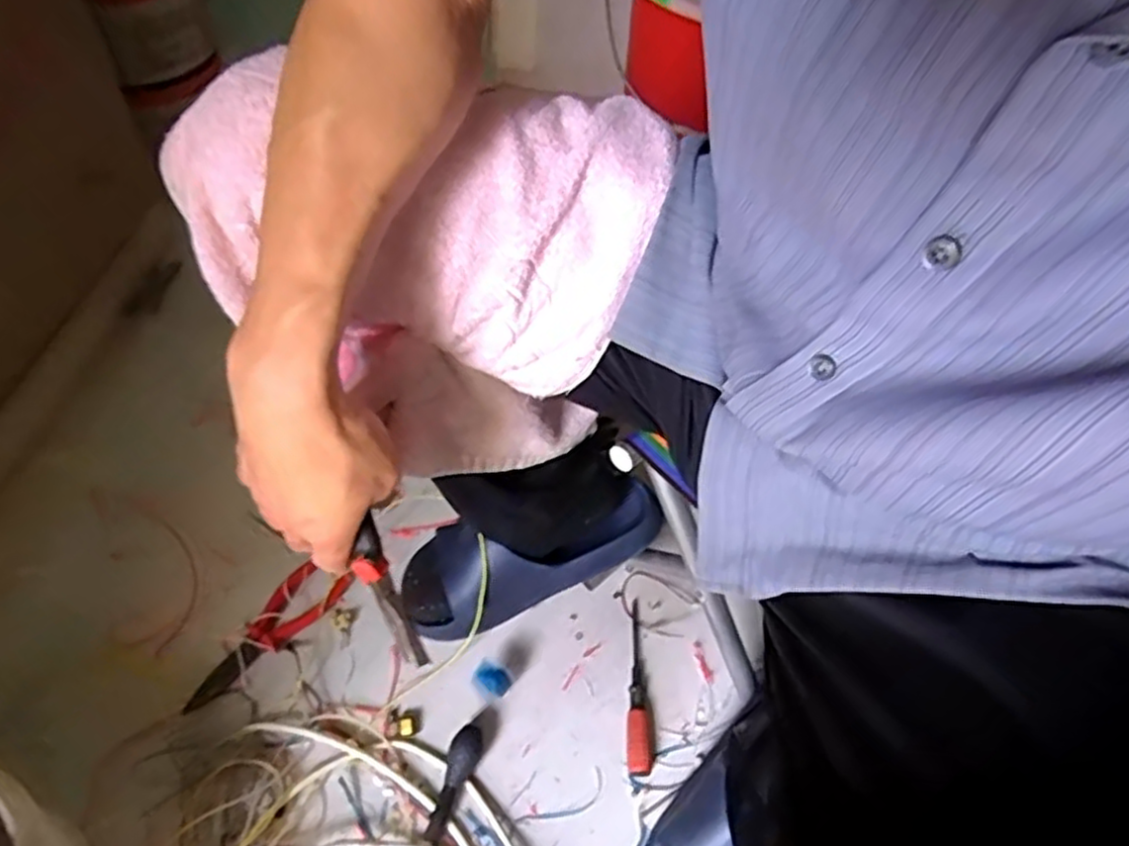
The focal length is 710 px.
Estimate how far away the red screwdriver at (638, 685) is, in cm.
69.2
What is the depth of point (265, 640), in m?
0.718
